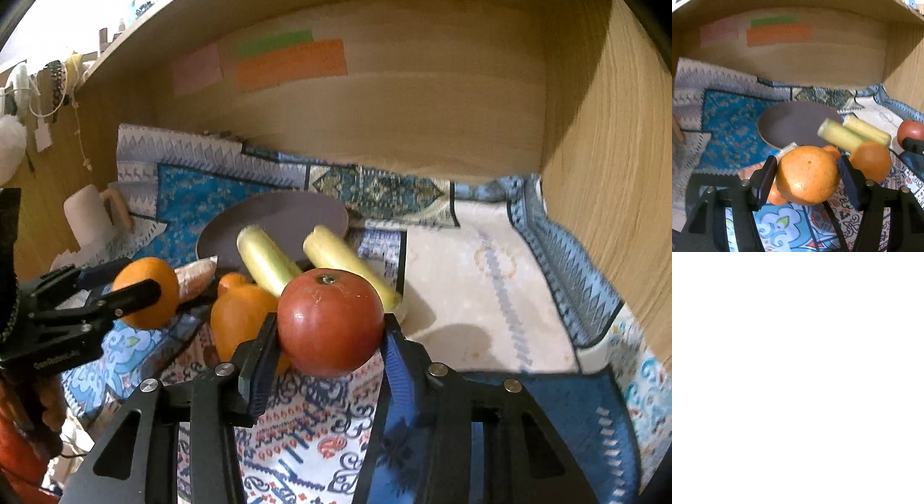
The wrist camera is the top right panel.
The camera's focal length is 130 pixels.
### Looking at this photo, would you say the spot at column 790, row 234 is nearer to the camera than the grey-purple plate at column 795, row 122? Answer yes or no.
Yes

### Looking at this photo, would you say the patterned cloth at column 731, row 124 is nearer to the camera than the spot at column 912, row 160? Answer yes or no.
No

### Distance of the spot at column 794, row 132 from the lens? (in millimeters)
About 276 millimeters

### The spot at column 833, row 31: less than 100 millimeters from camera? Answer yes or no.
No

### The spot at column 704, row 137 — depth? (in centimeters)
About 26.5 centimeters

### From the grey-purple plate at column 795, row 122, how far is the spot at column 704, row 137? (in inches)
About 9.7 inches

